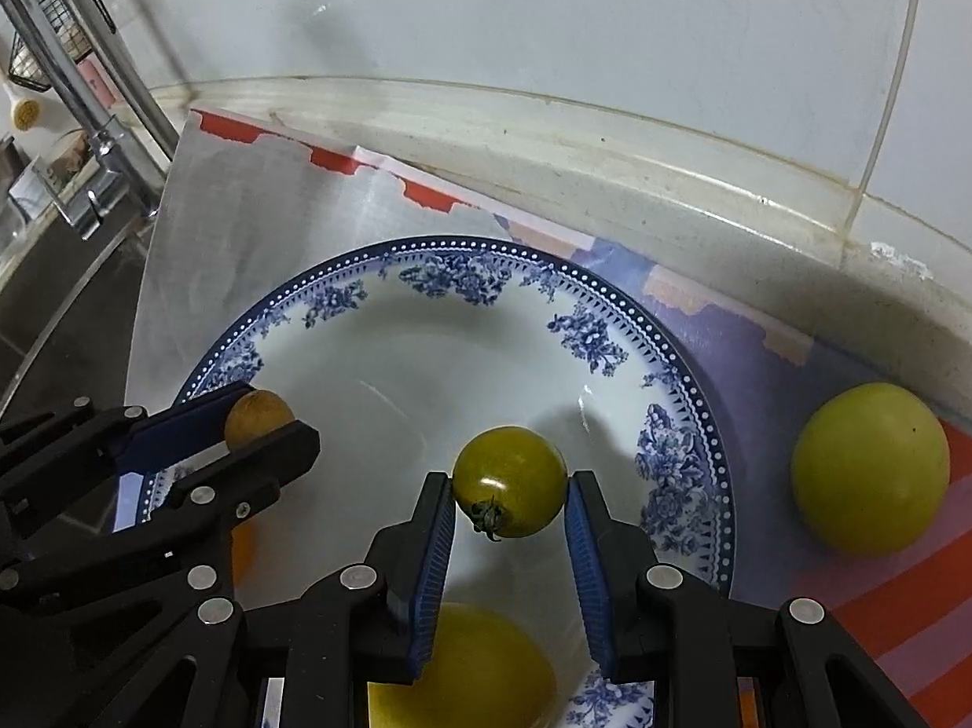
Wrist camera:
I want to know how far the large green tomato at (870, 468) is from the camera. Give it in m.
0.091 m
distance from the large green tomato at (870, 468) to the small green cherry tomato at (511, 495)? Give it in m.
0.088 m
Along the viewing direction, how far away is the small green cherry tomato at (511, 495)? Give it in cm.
10.7 cm
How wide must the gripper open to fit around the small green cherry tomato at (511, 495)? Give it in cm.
2.7 cm
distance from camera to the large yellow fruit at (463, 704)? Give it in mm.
77 mm
